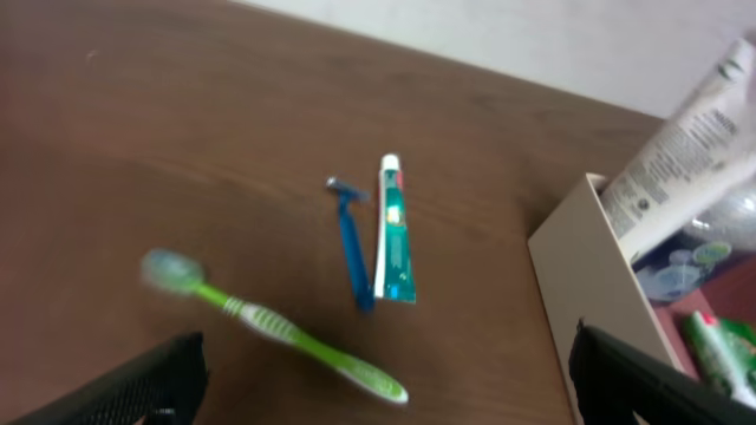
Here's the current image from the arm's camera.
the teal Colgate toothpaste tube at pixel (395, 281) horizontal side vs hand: right
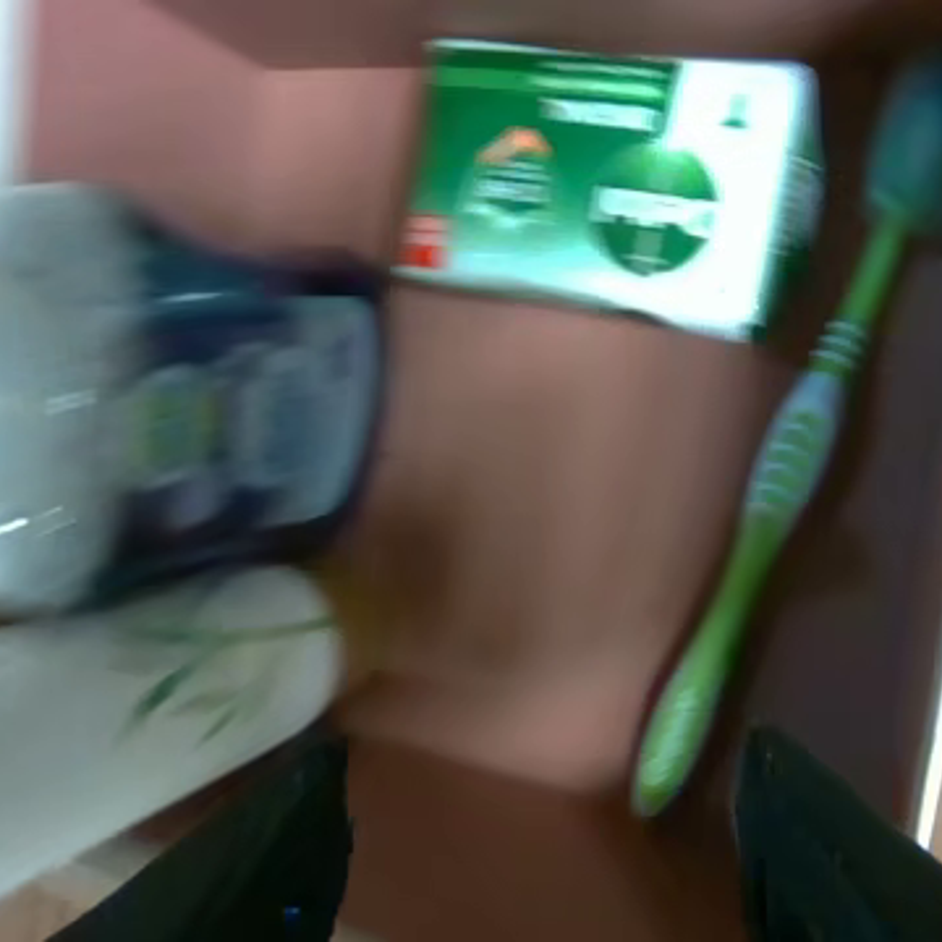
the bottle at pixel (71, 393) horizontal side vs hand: left
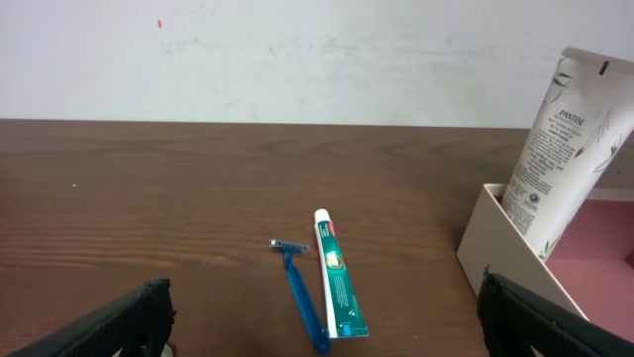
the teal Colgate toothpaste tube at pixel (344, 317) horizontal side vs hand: right
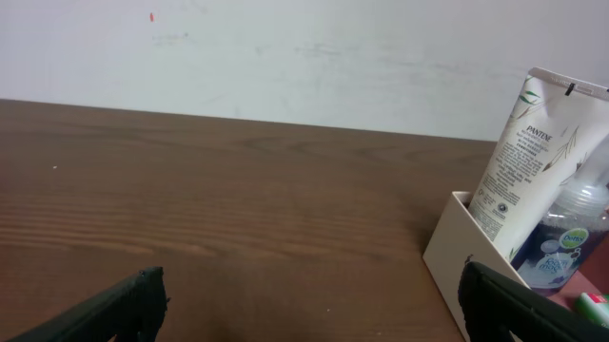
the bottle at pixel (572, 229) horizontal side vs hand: right
